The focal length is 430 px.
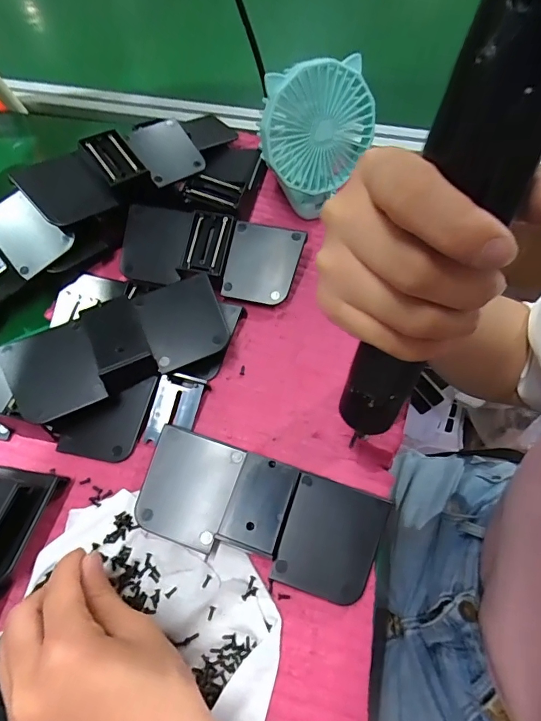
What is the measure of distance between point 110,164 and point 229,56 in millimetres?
921

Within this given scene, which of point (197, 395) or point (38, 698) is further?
point (197, 395)

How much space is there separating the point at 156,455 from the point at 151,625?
10.6cm

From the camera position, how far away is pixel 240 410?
34.4cm

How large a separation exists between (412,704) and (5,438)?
449 millimetres

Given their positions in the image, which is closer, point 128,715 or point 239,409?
point 128,715

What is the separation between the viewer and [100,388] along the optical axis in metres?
0.314

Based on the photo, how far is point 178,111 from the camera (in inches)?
21.07

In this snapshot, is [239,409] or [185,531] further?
[239,409]

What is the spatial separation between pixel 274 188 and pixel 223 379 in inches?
8.61

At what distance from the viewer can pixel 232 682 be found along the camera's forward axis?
25.2 cm

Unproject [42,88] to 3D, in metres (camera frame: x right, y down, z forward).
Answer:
(-0.296, -0.353, 0.558)

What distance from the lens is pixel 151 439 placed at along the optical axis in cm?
33.3

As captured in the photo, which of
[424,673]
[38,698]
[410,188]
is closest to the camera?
[410,188]

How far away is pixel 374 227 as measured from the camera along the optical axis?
0.166 meters

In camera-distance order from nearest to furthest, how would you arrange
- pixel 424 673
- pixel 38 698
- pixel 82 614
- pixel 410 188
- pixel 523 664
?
1. pixel 410 188
2. pixel 38 698
3. pixel 82 614
4. pixel 523 664
5. pixel 424 673

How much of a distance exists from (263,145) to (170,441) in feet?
0.844

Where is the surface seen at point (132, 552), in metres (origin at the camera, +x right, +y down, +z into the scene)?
(-0.094, 0.130, 0.293)

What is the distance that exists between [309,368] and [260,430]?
6.6cm

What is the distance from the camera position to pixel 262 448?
0.329 metres

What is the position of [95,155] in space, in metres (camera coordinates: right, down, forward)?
(-0.157, -0.184, 0.386)

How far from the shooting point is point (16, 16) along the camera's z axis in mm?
1696

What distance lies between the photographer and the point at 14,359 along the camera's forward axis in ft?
1.033
